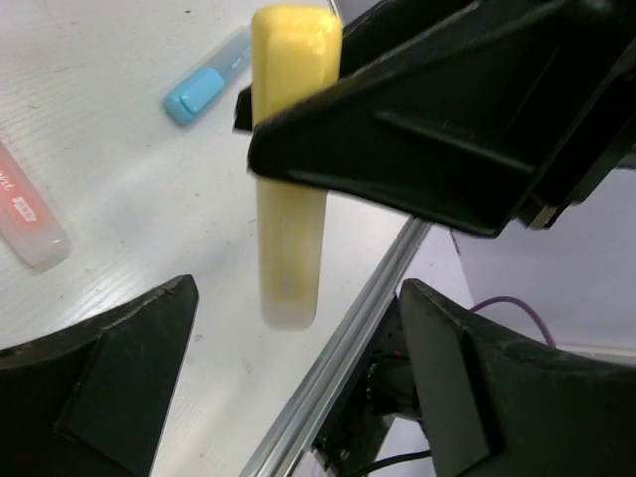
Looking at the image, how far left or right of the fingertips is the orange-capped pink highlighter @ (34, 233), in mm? left by 135
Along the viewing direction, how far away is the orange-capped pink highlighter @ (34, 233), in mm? 196
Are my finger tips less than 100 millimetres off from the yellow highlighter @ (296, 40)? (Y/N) Y
